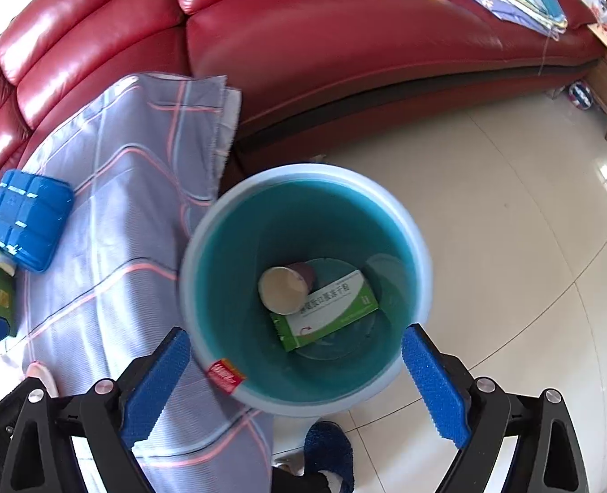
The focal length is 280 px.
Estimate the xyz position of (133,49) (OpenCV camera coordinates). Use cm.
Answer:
(-51.2, -61.2, 55.8)

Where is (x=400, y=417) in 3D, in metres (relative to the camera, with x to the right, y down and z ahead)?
(0.233, 0.400, 0.531)

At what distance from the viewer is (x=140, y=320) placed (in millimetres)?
185

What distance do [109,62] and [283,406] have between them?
3.288 feet

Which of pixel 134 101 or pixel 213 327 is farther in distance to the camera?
pixel 134 101

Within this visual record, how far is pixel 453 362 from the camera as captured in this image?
77 millimetres

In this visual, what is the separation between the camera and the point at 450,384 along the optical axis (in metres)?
0.067

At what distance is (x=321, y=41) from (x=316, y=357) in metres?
0.569

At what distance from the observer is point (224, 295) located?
315 mm

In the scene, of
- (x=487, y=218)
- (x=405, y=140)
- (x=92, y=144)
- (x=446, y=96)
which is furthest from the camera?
(x=405, y=140)

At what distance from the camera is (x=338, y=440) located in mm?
496

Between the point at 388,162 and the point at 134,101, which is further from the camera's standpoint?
the point at 388,162

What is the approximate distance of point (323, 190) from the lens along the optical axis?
281 mm

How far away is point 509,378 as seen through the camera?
50.2 centimetres

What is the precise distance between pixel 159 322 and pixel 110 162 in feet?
0.677

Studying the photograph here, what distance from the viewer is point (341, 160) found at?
2.530ft

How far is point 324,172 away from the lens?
0.261 meters

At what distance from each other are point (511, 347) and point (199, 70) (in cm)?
94.5

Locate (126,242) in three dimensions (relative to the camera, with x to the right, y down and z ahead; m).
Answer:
(-0.159, -0.004, 0.211)

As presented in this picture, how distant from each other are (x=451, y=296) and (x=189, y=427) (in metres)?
0.634

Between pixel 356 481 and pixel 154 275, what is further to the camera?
pixel 356 481

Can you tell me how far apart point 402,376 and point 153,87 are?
30.60 inches

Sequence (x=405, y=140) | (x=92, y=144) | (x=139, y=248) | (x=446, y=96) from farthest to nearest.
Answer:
(x=405, y=140) → (x=446, y=96) → (x=92, y=144) → (x=139, y=248)
